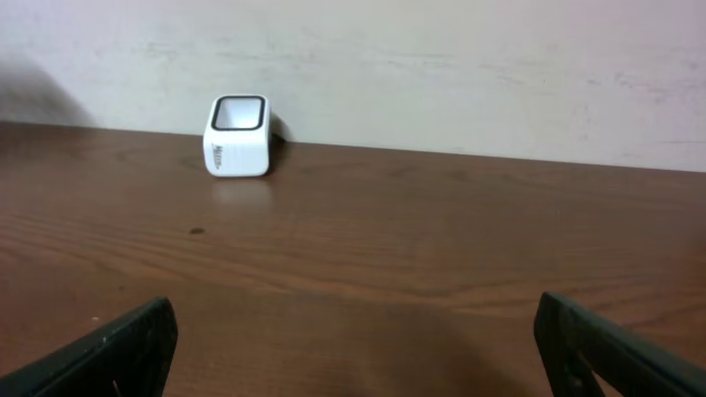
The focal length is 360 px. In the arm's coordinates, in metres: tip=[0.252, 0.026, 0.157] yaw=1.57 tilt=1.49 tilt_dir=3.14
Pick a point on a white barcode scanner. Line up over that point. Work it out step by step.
White barcode scanner: pixel (236, 136)
Going straight down, the gripper lands: below the image
Error right in the image ≈ -0.152 m
Error up in the image ≈ 0.391 m
Image right, in the arm's axes = (cos(yaw), sin(yaw)) = (cos(1.57), sin(1.57)) = (0.001, 1.000)
Image up, in the arm's axes = (-sin(yaw), cos(yaw)) = (-1.000, 0.001)
Move = error right * image right + error up * image up = -0.152 * (0.001, 1.000) + 0.391 * (-1.000, 0.001) = (-0.391, -0.152) m
New position = tip + move = (0.252, 0.026) + (-0.391, -0.152) = (-0.139, -0.126) m
Length of the move = sqrt((-0.391)^2 + (-0.152)^2) = 0.420 m
Lined up before moving (within 0.02 m)? 0.420 >= 0.02, so no
